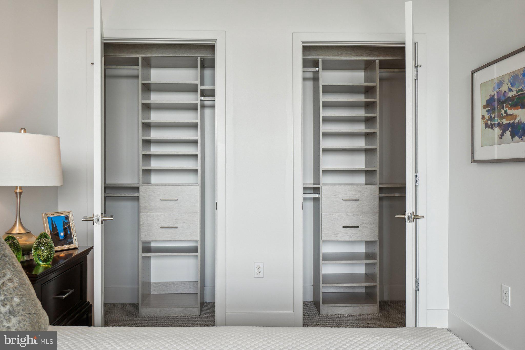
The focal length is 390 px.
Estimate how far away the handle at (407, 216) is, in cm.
230.4
